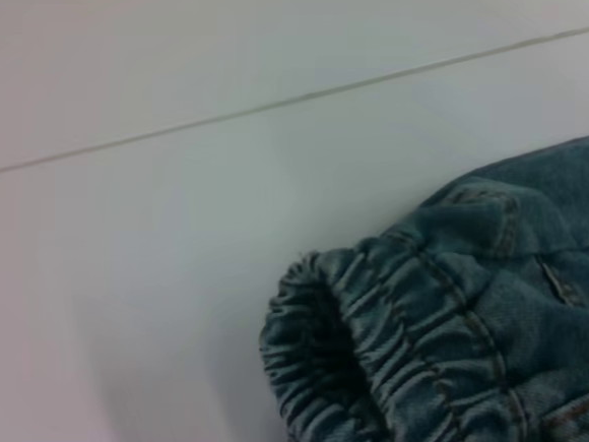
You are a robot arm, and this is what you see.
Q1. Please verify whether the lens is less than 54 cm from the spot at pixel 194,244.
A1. yes

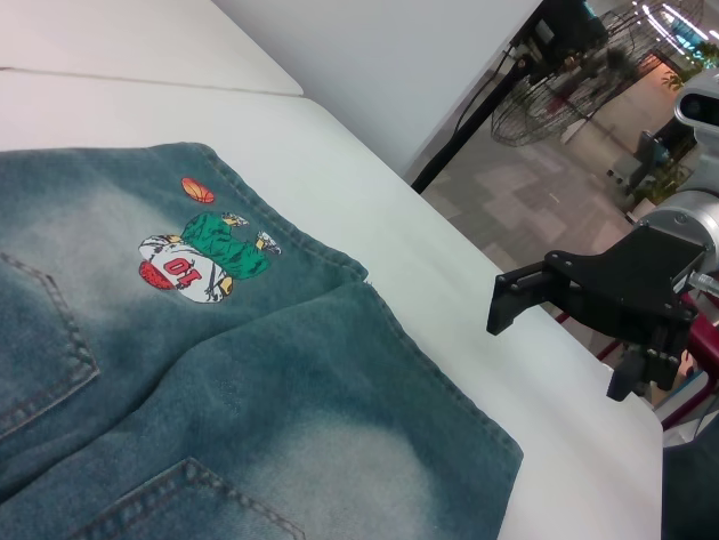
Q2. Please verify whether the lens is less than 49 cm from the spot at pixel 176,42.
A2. no

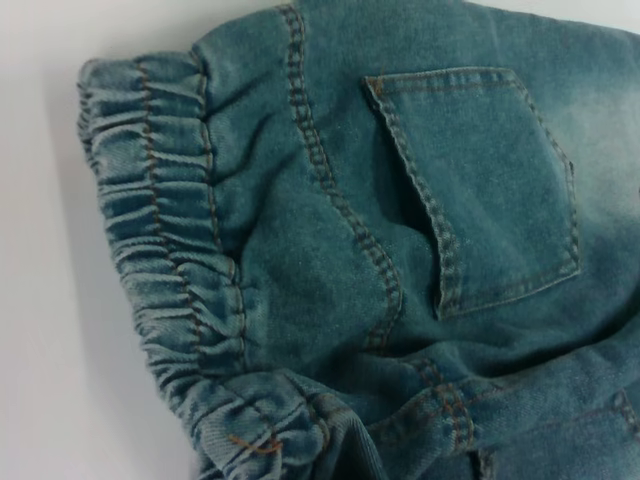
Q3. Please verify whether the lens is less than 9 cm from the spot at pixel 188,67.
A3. no

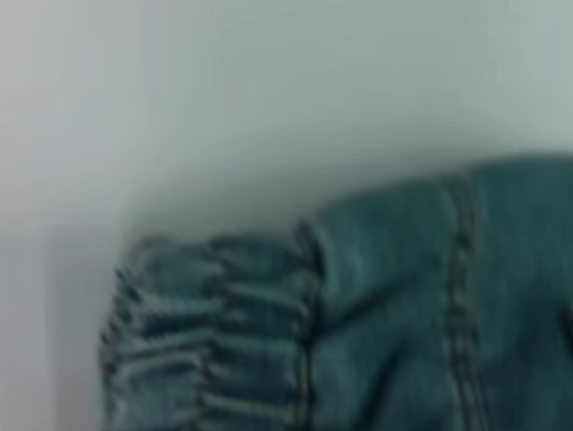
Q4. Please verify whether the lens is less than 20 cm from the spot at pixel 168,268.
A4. no

